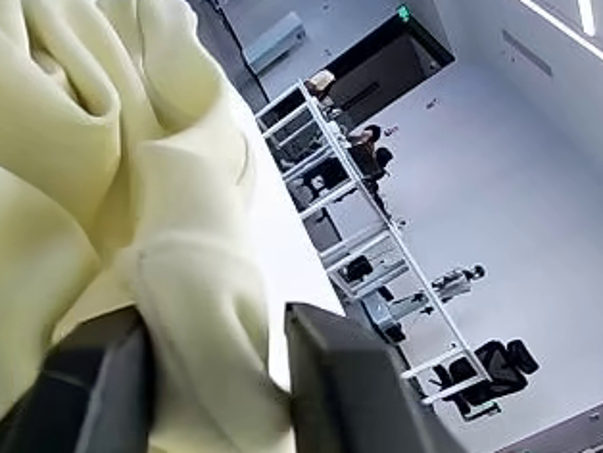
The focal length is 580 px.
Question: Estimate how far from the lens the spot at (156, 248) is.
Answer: 8.6cm, roughly.

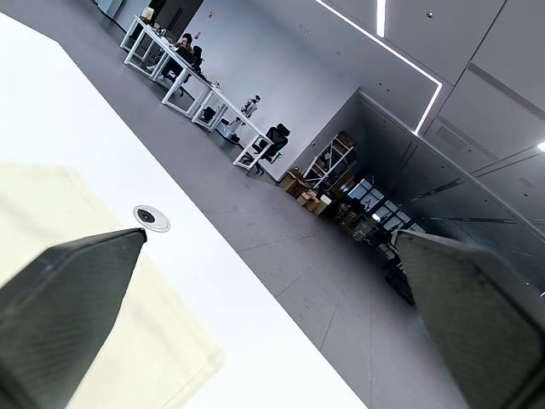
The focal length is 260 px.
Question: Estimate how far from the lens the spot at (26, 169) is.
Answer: 31.7cm, roughly.

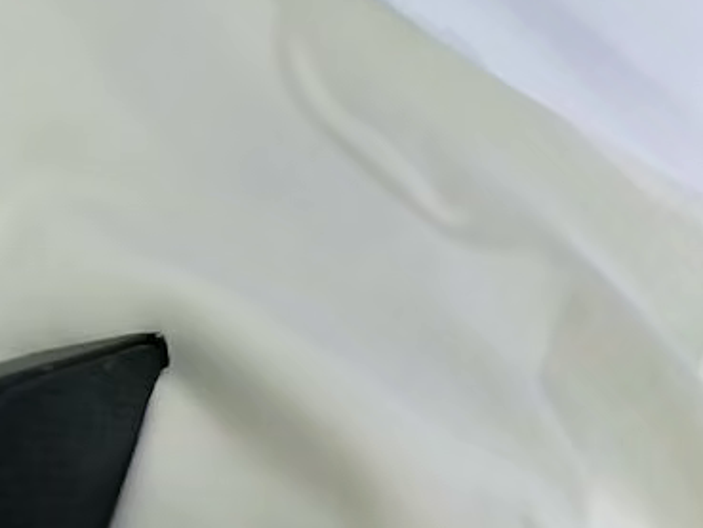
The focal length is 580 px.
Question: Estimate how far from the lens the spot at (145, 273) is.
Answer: 11.0cm, roughly.

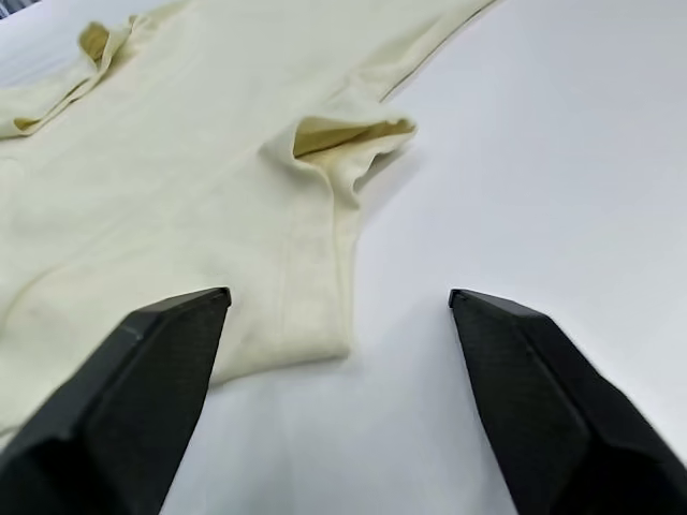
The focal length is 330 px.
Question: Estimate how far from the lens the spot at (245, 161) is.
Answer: 16.4cm, roughly.

